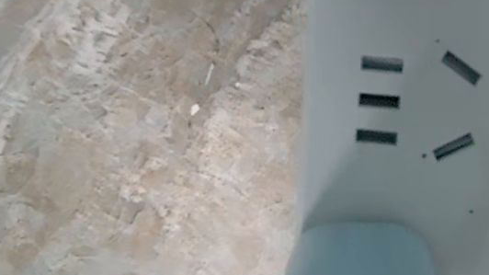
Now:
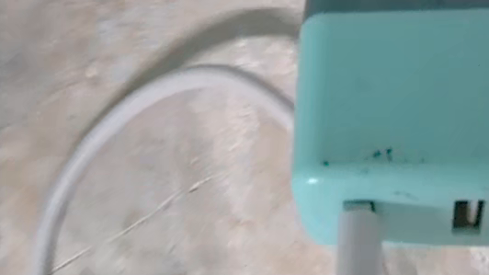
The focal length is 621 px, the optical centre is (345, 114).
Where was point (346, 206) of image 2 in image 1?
moved
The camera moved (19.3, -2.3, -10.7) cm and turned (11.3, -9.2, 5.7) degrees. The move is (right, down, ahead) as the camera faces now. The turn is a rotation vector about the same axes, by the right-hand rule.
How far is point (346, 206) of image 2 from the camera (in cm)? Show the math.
In image 1: it moved, so can't triangulate
Estimated depth ~ 10.3 cm
